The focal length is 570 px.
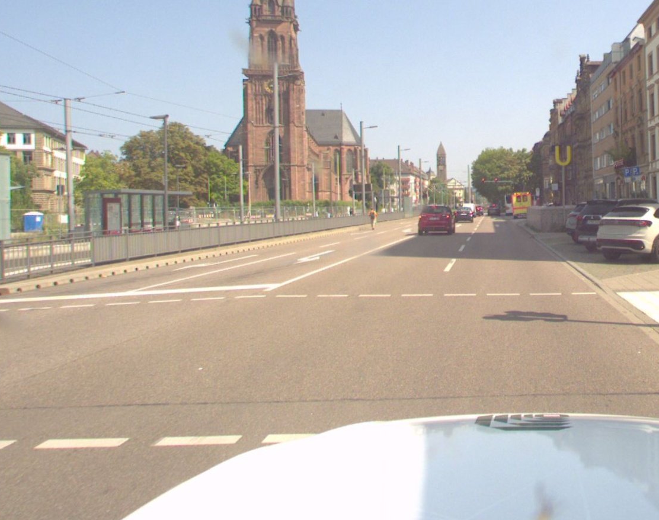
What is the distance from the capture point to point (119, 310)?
10.2 metres

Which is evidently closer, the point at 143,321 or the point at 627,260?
the point at 143,321

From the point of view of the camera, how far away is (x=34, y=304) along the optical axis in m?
12.4

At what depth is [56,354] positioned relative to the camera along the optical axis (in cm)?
722

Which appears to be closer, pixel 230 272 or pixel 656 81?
pixel 230 272

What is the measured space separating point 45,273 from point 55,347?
34.1 feet

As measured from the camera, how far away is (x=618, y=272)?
1095 centimetres

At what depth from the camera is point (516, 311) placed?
25.0ft

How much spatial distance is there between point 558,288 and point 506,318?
270cm

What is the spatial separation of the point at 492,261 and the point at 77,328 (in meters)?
9.43

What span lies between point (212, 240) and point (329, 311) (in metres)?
16.6

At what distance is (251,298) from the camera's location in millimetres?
10170

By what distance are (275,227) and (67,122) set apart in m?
12.0

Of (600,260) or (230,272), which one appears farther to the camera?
(230,272)

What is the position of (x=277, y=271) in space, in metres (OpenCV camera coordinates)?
(-1.05, 0.24, 14.82)

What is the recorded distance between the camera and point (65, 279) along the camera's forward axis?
16.3 meters

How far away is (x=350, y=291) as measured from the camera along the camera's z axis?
34.0 feet

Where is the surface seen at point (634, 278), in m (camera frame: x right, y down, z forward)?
(5.75, 0.45, 9.99)

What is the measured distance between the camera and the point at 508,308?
7.91 metres

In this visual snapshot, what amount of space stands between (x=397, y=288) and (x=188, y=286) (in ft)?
15.3

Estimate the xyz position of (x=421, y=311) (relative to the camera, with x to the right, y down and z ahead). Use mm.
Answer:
(1306, 727, 8116)

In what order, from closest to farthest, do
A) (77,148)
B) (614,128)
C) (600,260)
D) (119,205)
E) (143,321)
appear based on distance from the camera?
(143,321) < (600,260) < (77,148) < (119,205) < (614,128)

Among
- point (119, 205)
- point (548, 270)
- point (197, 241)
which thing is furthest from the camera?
point (119, 205)
